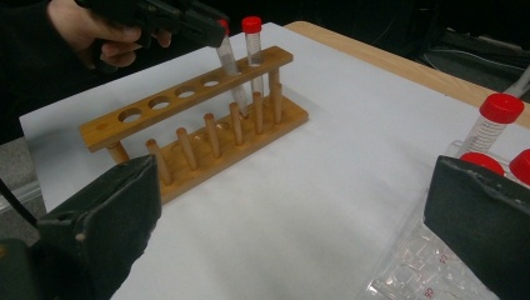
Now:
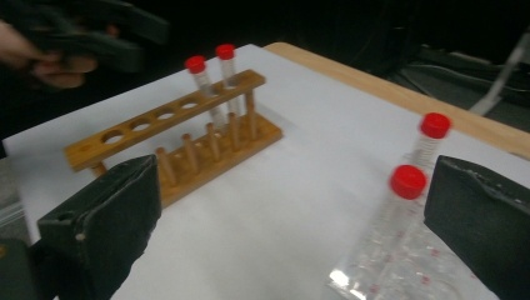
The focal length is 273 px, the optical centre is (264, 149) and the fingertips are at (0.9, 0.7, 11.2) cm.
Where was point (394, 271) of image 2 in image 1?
[449, 272]
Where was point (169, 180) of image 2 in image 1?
[189, 163]
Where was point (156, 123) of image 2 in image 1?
[177, 101]
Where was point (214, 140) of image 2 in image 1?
[237, 122]
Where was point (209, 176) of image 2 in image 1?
[230, 161]
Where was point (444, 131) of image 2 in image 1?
[515, 115]
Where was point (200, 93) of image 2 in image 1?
[223, 70]
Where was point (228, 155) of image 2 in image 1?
[251, 138]
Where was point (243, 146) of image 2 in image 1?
[266, 129]
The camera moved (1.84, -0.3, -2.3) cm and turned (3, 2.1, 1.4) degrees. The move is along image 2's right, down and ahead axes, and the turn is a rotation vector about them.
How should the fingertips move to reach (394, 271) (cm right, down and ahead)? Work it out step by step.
Same point in image 1: (449, 272)
Lens distortion: small
Without the rotation = (449, 272) rotated by (-3, -2.1, -1.4) degrees = (442, 282)
Shift in x = 442 − 394 = 48 px
Pixels from centre = 442 − 264 = 178 px
Depth = (focal length × move right − pixels from centre × move ahead) ÷ shift = (273 × 1.84 − 178 × (-2.3)) ÷ 48 = (502.32 − (-409.4)) ÷ 48 = 911.72 ÷ 48 = 19.0 cm
Right of the camera = (x − centre x) × depth ÷ focal length = (394 − 264) × 19.0 ÷ 273 = 9.0 cm
Down from the camera = (y − centre y) × depth ÷ focal length = (271 − 149) × 19.0 ÷ 273 = 8.5 cm
Offset = (right, down, depth) − fingertips = (9.0, 8.5, 19.0) − (0.9, 0.7, 11.2) = (8.1, 7.8, 7.8) cm
Would closing now pinch that exact spot? no
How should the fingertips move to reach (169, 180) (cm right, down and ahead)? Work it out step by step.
Same point in image 1: (189, 163)
Lens distortion: small
Without the rotation = (189, 163) rotated by (-3, -2.1, -1.4) degrees = (178, 180)
Shift in x = 178 − 169 = 9 px, too small to triangulate
Estimated depth ≈ 30.9 cm
Right of the camera = (x − centre x) × depth ÷ focal length = (169 − 264) × 30.9 ÷ 273 = -10.8 cm
Down from the camera = (y − centre y) × depth ÷ focal length = (180 − 149) × 30.9 ÷ 273 = 3.5 cm
Offset = (right, down, depth) − fingertips = (-10.8, 3.5, 30.9) − (0.9, 0.7, 11.2) = (-11.7, 2.8, 19.7) cm
Would closing now pinch that exact spot? no
